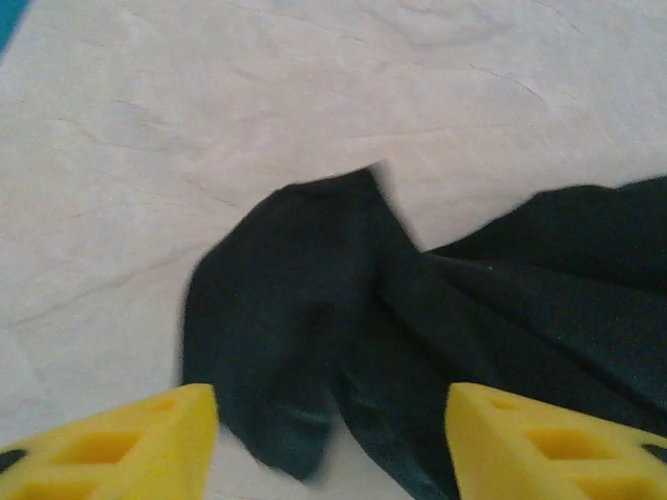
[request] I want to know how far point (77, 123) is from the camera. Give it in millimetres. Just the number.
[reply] 264
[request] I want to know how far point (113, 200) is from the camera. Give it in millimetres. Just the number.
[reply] 249
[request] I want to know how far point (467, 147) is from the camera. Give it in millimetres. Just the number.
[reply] 238
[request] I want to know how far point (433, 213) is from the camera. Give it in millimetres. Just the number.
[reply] 230
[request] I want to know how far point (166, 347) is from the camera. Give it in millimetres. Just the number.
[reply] 225
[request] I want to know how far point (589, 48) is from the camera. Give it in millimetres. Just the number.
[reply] 247
